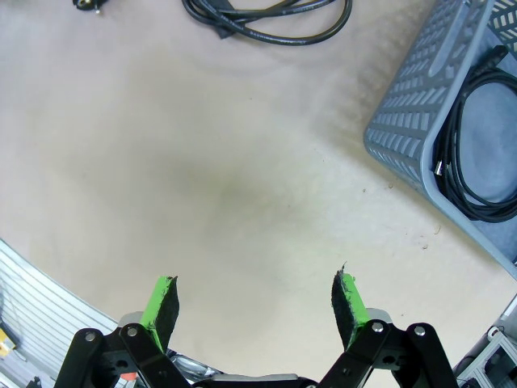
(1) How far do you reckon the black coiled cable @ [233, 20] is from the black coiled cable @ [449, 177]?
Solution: About 0.233 m, straight-line.
